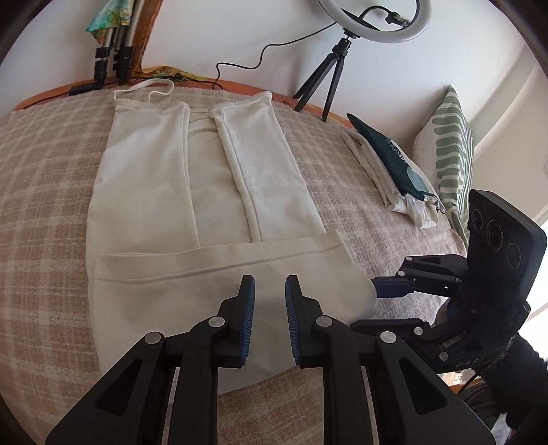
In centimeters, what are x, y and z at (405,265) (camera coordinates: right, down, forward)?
(12.8, 3.6, 16.8)

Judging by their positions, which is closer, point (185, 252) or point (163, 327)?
point (163, 327)

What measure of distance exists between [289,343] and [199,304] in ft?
0.209

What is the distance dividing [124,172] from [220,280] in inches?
4.92

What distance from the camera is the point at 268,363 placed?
0.360 ft

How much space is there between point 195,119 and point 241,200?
0.135 metres

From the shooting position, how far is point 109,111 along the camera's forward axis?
188 mm

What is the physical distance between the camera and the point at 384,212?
30.5 centimetres

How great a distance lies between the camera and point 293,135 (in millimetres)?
312

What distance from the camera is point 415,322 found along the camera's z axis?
107 millimetres

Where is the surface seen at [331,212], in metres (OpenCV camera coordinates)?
(0.071, -0.017, 0.240)

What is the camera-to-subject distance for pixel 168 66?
285 mm

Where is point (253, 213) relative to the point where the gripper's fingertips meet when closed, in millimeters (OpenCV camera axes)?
(-14, -46, 47)

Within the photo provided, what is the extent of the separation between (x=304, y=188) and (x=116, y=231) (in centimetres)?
18.9

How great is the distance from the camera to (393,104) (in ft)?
1.759

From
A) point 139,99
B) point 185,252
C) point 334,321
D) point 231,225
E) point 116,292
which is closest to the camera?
point 334,321

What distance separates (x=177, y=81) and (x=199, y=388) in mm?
418

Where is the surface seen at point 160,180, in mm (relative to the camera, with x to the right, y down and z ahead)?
(-93, -39, 158)

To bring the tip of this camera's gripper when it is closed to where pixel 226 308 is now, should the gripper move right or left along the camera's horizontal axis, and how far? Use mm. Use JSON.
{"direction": "left", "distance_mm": 19}

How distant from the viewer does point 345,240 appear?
0.224 meters

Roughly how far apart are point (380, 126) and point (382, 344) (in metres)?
0.784

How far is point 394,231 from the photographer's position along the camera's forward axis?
0.286m

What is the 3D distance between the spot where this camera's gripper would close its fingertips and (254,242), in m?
0.044

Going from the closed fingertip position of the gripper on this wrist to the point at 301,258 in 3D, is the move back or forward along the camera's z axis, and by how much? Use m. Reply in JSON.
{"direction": "forward", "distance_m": 0.028}

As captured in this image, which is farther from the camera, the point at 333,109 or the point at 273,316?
the point at 333,109

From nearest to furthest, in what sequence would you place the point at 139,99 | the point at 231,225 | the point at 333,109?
the point at 231,225 → the point at 139,99 → the point at 333,109

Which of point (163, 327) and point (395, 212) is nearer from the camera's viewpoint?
point (163, 327)
